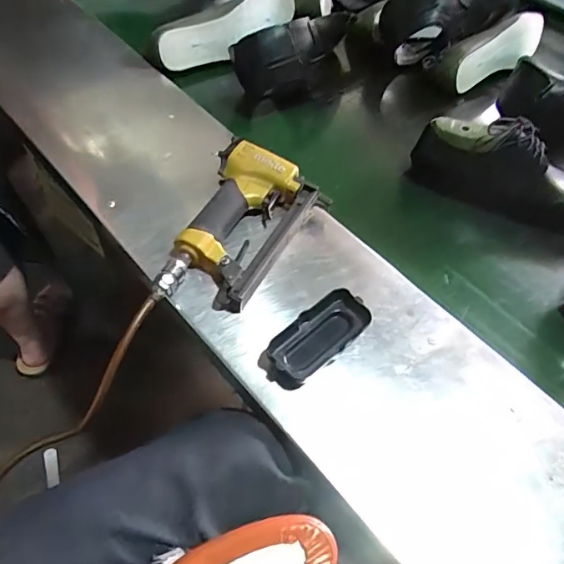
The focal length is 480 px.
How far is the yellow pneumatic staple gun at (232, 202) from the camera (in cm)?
54.5
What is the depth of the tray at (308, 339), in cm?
48.1
